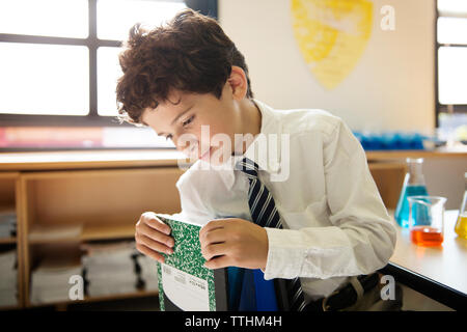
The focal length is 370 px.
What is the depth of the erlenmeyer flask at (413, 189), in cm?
122.5
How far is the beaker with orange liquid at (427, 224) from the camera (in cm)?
102.6
